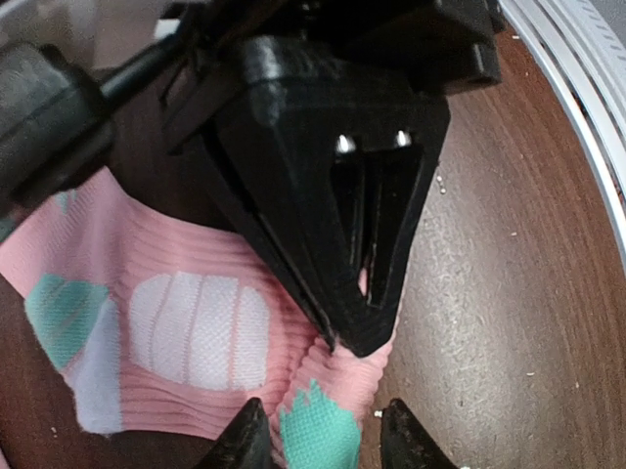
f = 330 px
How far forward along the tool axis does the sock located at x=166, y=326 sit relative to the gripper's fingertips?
2.1 cm
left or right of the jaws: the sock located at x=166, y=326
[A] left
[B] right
A
